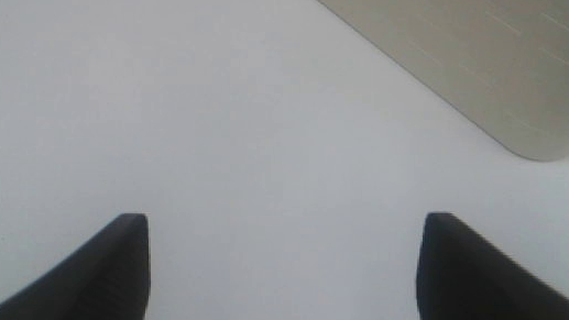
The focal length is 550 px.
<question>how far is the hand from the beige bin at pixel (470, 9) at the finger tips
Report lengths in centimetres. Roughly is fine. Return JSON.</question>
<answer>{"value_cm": 28}</answer>
